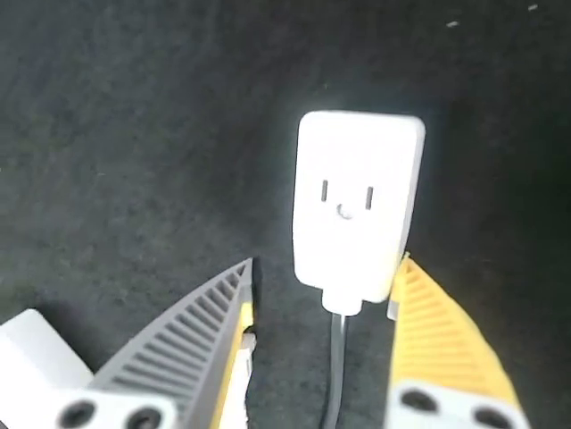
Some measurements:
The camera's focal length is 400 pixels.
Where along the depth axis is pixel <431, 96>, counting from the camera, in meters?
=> 0.119 m
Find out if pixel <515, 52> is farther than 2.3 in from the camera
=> yes
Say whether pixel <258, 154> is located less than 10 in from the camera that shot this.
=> yes
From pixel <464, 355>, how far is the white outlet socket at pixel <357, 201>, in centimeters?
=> 4.4 cm
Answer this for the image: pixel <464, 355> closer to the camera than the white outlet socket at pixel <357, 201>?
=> yes
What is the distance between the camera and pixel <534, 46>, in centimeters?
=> 11.1 cm
